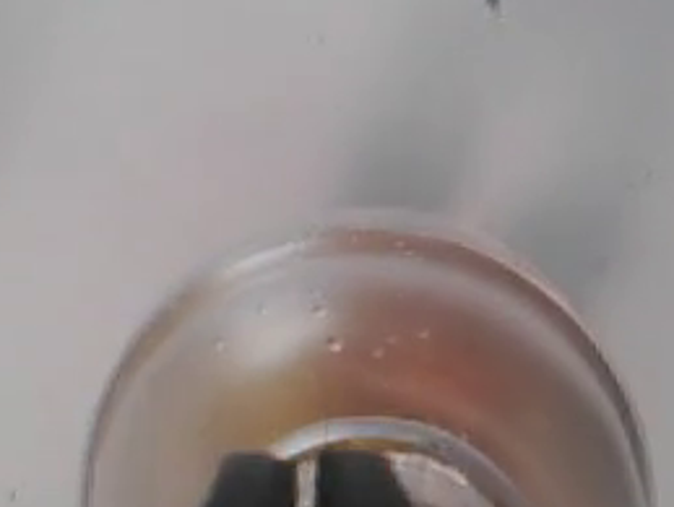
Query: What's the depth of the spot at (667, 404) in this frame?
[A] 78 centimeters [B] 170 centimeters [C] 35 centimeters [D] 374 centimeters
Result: [C]
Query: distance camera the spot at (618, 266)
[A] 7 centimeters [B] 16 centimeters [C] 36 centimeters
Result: [C]
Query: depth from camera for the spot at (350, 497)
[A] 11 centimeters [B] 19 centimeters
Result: [A]
